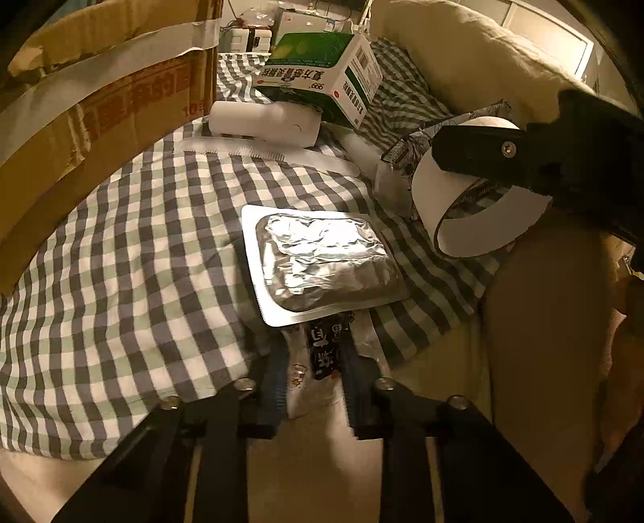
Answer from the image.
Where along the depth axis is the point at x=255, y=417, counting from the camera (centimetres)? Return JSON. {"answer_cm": 6.8}
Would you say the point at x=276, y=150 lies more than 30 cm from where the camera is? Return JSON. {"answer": false}
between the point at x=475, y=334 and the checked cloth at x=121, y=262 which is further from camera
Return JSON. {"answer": "point at x=475, y=334"}
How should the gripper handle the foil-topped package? Hold it gently by its rim so the foil isn't punctured or crushed.
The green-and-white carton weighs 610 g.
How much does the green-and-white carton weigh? The green-and-white carton weighs 610 g.
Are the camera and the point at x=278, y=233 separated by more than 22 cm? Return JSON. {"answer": false}
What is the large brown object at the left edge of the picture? A cardboard box
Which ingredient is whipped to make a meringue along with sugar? Egg whites
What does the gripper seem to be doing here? Picking up a small packet
